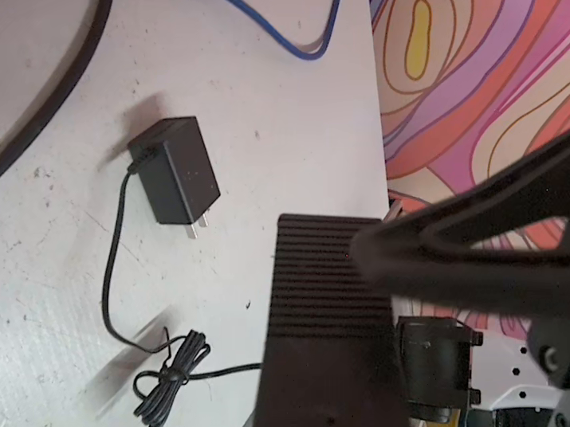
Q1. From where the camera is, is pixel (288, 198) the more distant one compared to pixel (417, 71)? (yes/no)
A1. No

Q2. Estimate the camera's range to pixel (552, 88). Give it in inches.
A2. The photo places pixel (552, 88) at a depth of 25.6 in.

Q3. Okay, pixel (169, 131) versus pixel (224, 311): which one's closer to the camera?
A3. Comparing pixel (169, 131) and pixel (224, 311), the smaller distance from the camera belongs to pixel (169, 131).

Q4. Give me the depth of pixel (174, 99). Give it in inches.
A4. The camera sees pixel (174, 99) at a depth of 13.2 in.

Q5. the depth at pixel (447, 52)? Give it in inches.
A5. From where the picture was taken, pixel (447, 52) is about 27.3 in away.

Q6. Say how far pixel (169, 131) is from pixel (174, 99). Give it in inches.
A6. Measured in 3D, the distance from pixel (169, 131) to pixel (174, 99) is 1.6 in.

